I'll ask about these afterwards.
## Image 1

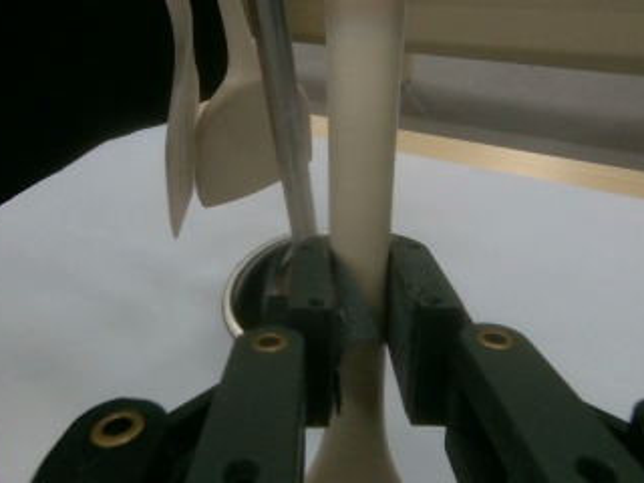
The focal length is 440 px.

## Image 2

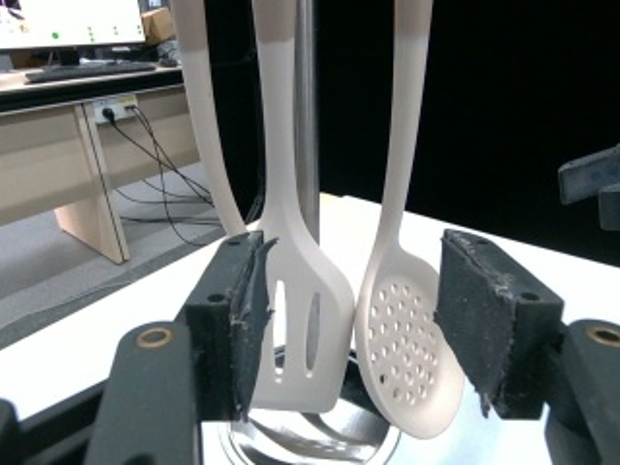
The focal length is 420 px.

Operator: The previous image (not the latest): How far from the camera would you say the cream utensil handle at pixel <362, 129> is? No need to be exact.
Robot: 8cm
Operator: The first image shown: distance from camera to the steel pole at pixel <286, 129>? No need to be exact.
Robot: 25cm
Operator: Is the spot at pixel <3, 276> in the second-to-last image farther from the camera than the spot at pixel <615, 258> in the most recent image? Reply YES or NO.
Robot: NO
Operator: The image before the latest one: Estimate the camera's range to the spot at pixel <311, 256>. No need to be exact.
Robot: 9cm
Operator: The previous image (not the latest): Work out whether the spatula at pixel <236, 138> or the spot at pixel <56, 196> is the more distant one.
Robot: The spot at pixel <56, 196>
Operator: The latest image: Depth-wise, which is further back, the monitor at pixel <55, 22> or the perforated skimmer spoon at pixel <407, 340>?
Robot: The monitor
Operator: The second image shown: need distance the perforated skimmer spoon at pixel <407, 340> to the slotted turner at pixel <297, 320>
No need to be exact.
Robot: 7cm
